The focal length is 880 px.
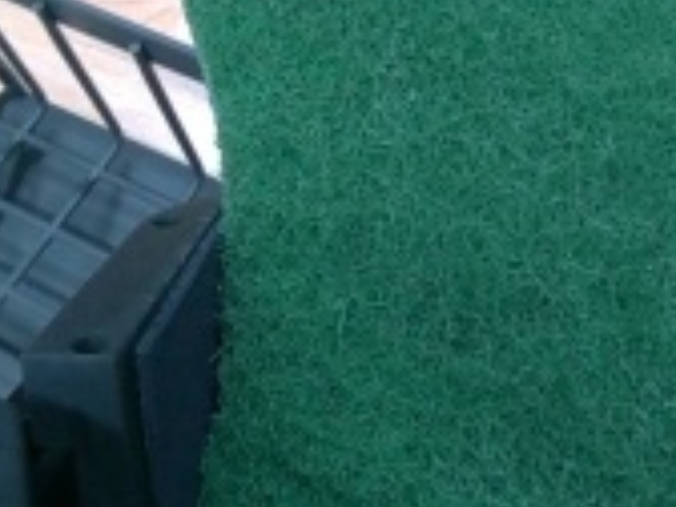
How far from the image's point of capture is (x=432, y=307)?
0.078 m

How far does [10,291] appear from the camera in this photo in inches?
9.11

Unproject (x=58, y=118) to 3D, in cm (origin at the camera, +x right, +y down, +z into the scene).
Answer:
(-8.0, -4.0, 26.4)

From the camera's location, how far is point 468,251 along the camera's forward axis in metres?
0.078

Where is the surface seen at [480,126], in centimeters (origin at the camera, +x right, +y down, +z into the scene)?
(1.3, -1.2, 8.0)

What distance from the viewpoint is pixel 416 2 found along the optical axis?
0.083 meters

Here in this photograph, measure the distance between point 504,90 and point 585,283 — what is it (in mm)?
19

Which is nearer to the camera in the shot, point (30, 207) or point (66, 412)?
point (66, 412)

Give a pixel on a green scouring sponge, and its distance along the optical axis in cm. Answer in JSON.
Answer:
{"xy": [513, 291], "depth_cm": 7.7}

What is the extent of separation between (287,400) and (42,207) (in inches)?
7.74

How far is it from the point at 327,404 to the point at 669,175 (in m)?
0.037

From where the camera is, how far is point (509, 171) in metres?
0.079

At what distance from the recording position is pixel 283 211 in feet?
0.271

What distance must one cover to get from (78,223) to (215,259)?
178mm

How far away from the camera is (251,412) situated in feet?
0.267

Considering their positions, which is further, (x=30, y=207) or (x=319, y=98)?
(x=30, y=207)

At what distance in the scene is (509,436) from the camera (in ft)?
0.246

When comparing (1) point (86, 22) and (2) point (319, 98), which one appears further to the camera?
(1) point (86, 22)
